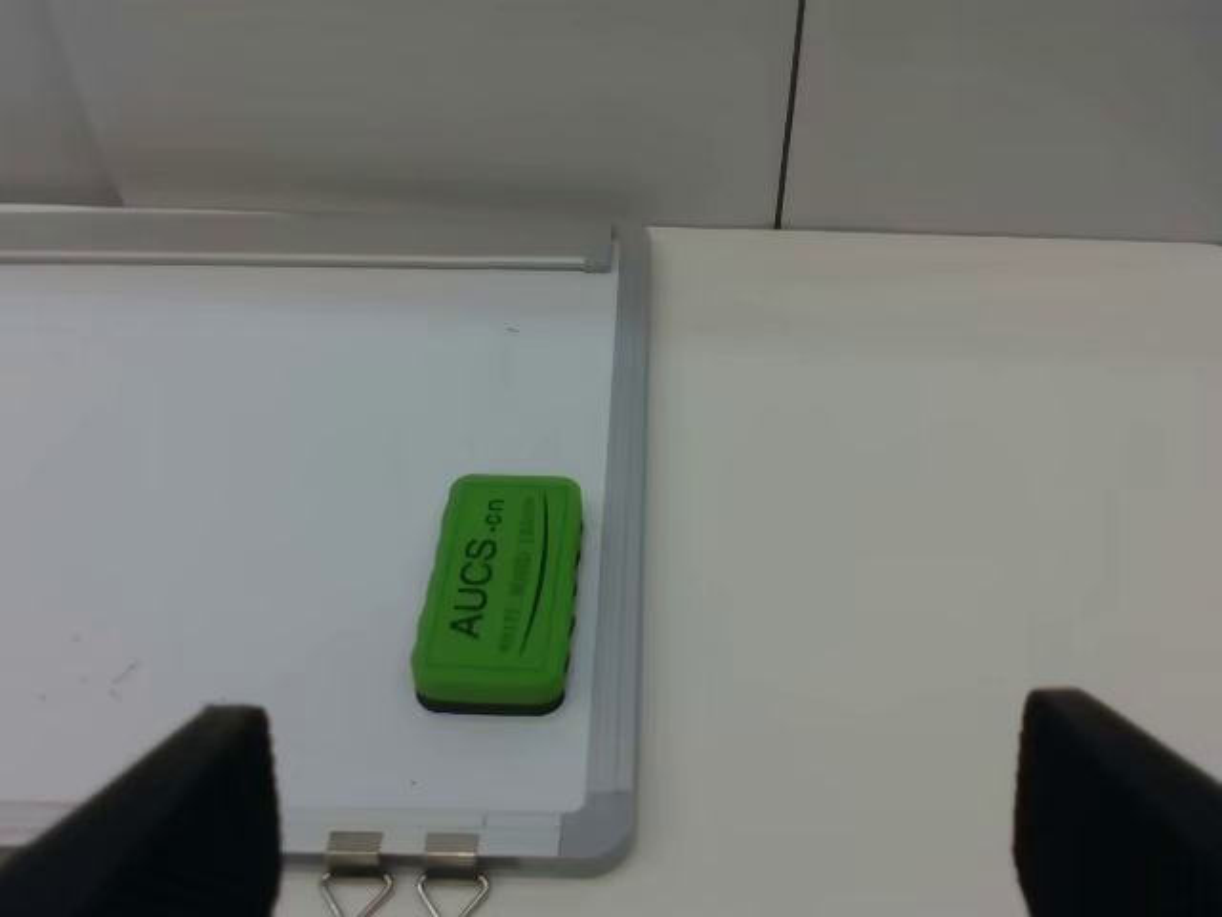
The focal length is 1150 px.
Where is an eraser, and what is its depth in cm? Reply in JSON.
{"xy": [499, 595], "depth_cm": 44.8}
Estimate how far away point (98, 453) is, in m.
0.549
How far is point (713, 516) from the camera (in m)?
0.509
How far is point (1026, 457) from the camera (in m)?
0.529
